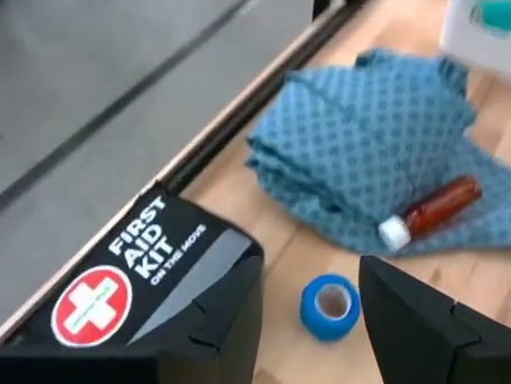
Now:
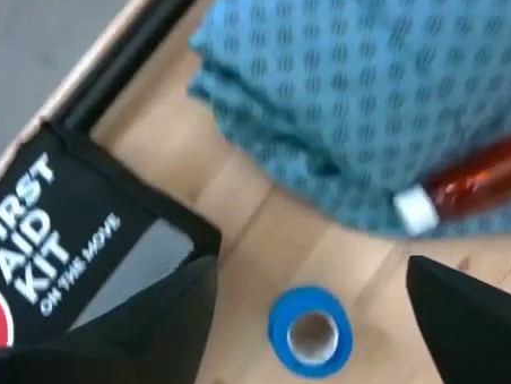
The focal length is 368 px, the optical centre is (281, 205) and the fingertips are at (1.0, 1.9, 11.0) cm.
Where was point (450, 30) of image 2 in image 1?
[390, 119]
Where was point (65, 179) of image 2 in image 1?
[171, 207]
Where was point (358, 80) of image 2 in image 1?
[345, 149]
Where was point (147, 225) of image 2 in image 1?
[222, 231]
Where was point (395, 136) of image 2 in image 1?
[371, 179]
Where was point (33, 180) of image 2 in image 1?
[151, 210]
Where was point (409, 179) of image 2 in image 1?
[387, 211]
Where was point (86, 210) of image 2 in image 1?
[185, 222]
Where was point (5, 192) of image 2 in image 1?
[132, 218]
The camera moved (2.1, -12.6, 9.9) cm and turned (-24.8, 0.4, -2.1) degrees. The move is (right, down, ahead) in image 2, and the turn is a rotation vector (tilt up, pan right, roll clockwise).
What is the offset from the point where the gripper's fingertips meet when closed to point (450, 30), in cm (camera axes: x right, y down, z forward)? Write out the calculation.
Match in image 1: (390, 119)
Lens distortion: small
Without the rotation = (390, 119) rotated by (24.8, -0.4, 2.1) degrees = (419, -76)
Parallax in y = -76 − 30 = -106 px
Pixels from centre = -76 − 205 = -281 px
Depth = (focal length × move down − pixels from centre × move ahead) / parallax = (368 × (-12.6) − (-281) × 9.9) / (-106) = (-4636.8 − (-2781.9)) / (-106) = -1854.9 / (-106) = 17.5 cm
Right of the camera ≈ 8.2 cm
Down from the camera ≈ -8.4 cm
Offset = (right, down, depth) − fingertips = (8.2, -8.4, 17.5) − (1.0, 1.9, 11.0) = (7.2, -10.3, 6.5) cm
Between the fingers? no
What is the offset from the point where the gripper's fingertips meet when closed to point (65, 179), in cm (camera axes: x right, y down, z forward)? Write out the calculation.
Match in image 1: (171, 207)
Lens distortion: small
Without the rotation = (171, 207) rotated by (24.8, -0.4, 2.1) degrees = (160, 32)
Parallax in y = 32 − 179 = -147 px
Pixels from centre = 32 − 205 = -173 px
Depth = (focal length × move down − pixels from centre × move ahead) / parallax = (368 × (-12.6) − (-173) × 9.9) / (-147) = (-4636.8 − (-1712.7)) / (-147) = -2924.1 / (-147) = 19.9 cm
Right of the camera = (x − centre x) × depth / focal length = (65 − 281) × 19.9 / 368 = -11.7 cm
Down from the camera = (y − centre y) × depth / focal length = (179 − 205) × 19.9 / 368 = -1.4 cm
Offset = (right, down, depth) − fingertips = (-11.7, -1.4, 19.9) − (1.0, 1.9, 11.0) = (-12.7, -3.3, 8.9) cm
Between the fingers? no
